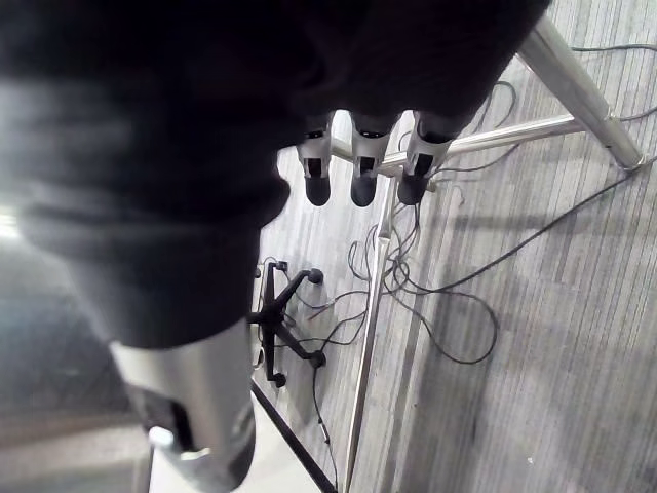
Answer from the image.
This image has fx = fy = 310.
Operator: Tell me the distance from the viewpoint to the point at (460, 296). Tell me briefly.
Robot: Its depth is about 73.6 cm.
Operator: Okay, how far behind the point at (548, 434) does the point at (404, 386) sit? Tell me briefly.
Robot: I'd say 26.7 cm.
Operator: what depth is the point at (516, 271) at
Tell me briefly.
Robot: I'd say 64.4 cm.
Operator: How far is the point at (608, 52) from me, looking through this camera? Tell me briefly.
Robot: Maybe 54.6 cm.
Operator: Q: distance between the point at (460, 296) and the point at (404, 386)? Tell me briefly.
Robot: 29.7 cm
